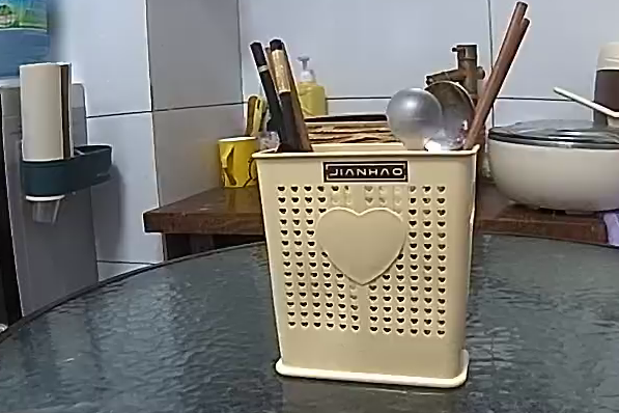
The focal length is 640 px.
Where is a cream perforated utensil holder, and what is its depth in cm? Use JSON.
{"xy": [365, 228], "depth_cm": 40.4}
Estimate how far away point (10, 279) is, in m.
1.068
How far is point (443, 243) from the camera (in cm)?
39.4
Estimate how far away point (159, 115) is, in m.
1.189
